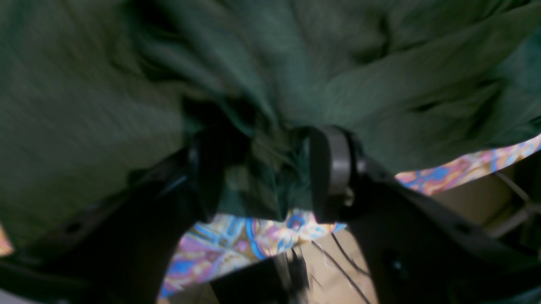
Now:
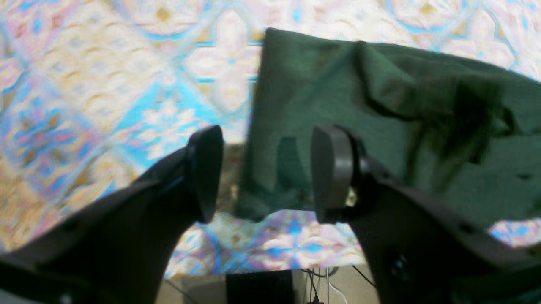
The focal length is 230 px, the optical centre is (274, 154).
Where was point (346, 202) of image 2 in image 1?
on the gripper
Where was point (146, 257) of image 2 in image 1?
on the gripper
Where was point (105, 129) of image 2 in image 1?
out of view
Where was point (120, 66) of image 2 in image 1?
out of view
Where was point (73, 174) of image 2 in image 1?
out of view
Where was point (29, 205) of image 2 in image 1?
out of view
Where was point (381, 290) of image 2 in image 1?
on the gripper
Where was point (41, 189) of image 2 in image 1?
out of view
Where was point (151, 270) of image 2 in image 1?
on the gripper
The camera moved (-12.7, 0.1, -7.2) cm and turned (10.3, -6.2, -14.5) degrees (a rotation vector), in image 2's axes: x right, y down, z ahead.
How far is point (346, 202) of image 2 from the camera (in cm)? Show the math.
Same point in image 1: it moves with the camera, so can't triangulate
Depth by eye ≈ 8.9 cm
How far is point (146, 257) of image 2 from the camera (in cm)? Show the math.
Same point in image 1: it moves with the camera, so can't triangulate
Depth by eye ≈ 7.0 cm
